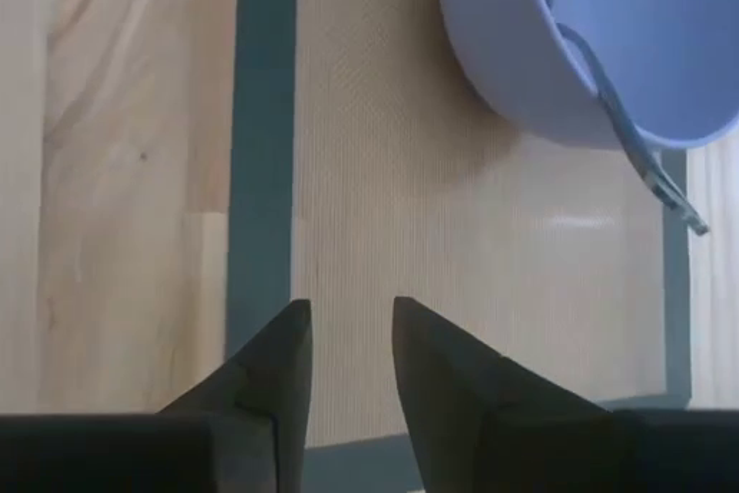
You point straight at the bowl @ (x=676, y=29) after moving 159 mm to the right and 72 mm up.
